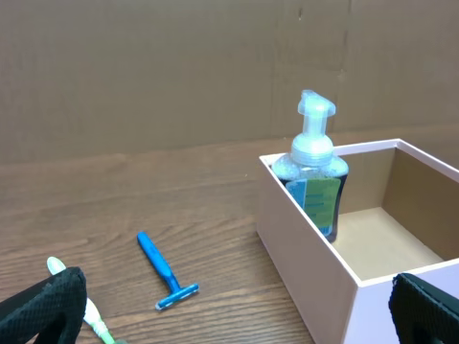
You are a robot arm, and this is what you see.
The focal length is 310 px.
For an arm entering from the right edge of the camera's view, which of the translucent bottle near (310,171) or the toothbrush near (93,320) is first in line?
the translucent bottle
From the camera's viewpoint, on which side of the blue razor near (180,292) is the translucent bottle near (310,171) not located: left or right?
left
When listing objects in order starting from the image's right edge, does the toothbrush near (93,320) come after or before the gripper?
after
